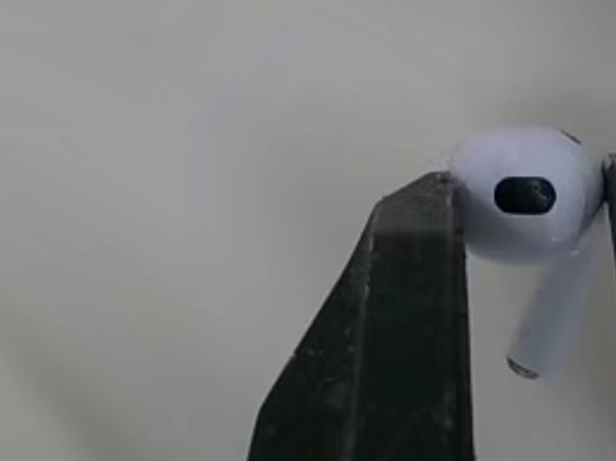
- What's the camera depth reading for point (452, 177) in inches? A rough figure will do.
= 4
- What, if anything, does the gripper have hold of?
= A wireless earbud
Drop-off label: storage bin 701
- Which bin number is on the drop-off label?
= 701
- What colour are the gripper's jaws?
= Black or very dark grey
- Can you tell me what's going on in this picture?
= A dark gripper holds a white wireless earbud between its jaws on the right side of the view. The earbud has a dark oval opening on its rounded head and a short stem pointing down. The background is a plain, blurry pale grey surface.
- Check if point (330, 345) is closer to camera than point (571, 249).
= Yes.
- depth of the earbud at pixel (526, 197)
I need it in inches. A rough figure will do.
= 4
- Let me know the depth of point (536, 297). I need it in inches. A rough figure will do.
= 4
